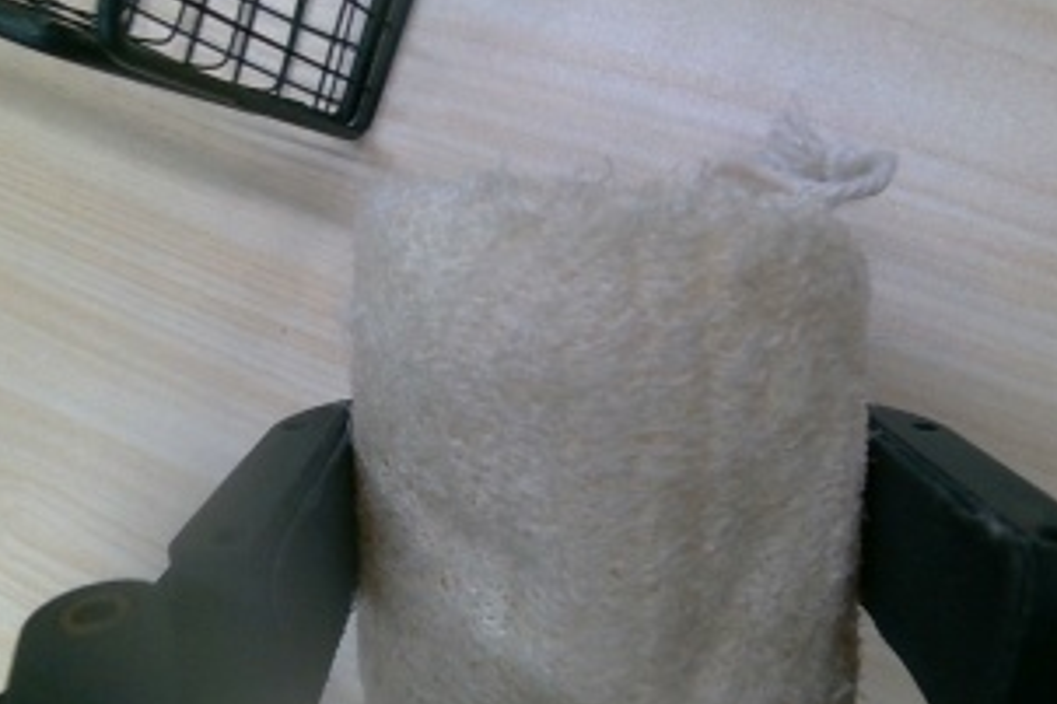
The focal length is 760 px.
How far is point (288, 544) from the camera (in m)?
0.073
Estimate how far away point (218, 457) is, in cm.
18.3
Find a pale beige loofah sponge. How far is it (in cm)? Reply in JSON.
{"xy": [603, 302], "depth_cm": 7.2}
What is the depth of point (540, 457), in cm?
7.5
